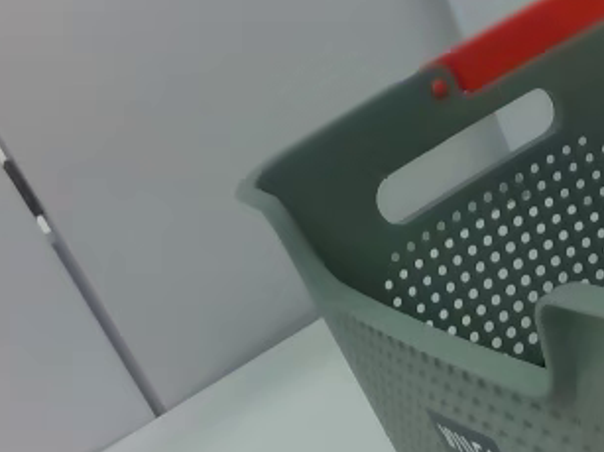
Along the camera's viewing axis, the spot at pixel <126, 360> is 0.845 m out.
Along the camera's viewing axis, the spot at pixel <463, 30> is 0.884 m out.
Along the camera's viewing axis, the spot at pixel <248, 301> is 0.869 m out.
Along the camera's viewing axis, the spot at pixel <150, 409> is 0.857 m out.
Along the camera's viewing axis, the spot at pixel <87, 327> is 0.829 m out.
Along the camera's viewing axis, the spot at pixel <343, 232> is 0.575 m out.
